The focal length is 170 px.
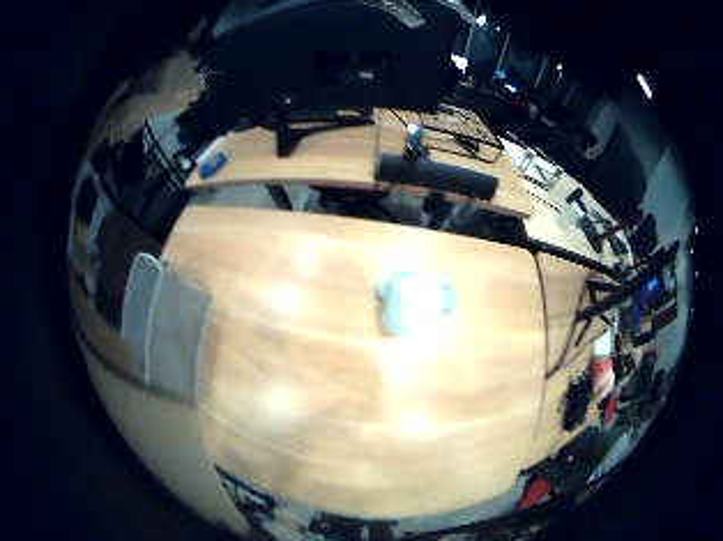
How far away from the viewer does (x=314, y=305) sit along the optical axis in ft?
1.13

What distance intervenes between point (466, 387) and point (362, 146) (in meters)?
0.65

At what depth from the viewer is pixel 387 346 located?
312mm

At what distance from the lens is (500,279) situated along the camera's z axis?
34.0 centimetres

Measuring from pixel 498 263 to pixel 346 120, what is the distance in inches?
25.28

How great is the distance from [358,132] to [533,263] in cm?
67.2

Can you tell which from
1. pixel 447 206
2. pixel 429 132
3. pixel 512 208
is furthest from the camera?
pixel 447 206

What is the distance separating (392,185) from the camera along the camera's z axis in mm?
365

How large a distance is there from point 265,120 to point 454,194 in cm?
78.6

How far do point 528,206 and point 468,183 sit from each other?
9.28 inches

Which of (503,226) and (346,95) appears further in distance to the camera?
(503,226)

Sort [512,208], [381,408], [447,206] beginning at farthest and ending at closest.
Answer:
[447,206] → [512,208] → [381,408]

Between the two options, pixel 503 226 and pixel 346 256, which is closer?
pixel 346 256

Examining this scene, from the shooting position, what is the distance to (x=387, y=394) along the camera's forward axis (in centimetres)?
28.1

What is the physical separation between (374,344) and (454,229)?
1.13 m

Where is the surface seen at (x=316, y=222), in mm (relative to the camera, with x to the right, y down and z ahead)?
(-113, -117, 415)

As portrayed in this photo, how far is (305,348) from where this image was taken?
1.040 ft

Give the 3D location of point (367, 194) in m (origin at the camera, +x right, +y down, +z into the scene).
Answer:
(0.022, -0.354, 0.766)

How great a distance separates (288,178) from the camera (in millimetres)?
389

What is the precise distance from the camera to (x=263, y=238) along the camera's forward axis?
0.41 metres

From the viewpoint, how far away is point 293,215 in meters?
0.42

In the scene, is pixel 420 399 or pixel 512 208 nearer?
pixel 420 399

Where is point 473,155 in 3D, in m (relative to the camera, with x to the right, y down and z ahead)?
(0.346, -0.356, 0.398)
